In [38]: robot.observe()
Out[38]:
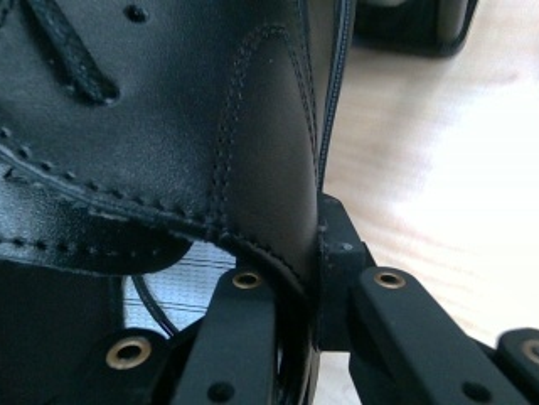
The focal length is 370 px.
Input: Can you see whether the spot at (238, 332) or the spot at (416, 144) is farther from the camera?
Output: spot at (416, 144)
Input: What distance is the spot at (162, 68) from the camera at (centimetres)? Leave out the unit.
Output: 6.7
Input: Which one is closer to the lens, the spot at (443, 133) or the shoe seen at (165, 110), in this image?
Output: shoe seen at (165, 110)
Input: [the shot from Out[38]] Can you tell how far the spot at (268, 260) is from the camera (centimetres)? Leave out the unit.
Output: 6.9
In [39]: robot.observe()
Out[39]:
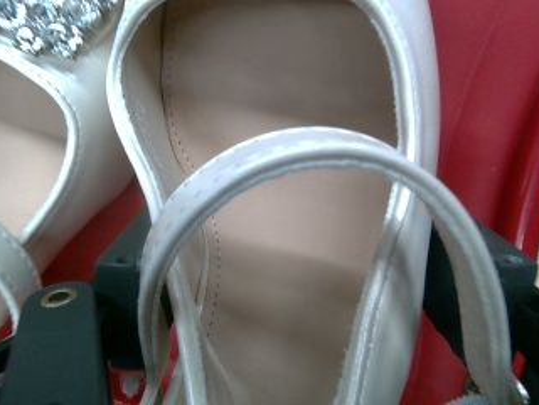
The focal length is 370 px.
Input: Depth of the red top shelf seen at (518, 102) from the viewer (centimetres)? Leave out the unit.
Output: 10.5
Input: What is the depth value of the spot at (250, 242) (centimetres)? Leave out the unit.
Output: 9.9
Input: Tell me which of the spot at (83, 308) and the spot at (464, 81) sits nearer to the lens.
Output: spot at (83, 308)
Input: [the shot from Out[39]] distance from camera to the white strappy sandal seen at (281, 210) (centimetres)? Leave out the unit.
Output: 9.7
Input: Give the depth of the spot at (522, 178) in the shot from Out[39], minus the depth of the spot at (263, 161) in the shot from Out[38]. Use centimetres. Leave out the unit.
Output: 3.2
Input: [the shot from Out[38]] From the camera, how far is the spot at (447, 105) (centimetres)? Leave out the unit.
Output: 23.6
